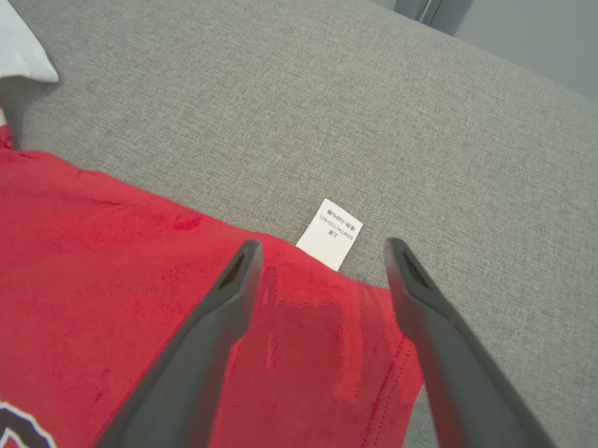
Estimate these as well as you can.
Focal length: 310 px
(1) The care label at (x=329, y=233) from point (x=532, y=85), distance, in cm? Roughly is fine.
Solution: 21 centimeters
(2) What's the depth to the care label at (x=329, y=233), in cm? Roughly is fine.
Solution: 16 centimeters
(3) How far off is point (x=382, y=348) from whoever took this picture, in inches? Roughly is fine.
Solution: 6 inches
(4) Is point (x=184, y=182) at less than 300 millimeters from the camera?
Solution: yes
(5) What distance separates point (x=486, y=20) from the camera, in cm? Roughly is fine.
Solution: 46 centimeters
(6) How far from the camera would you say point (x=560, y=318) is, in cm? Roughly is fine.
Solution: 17 centimeters
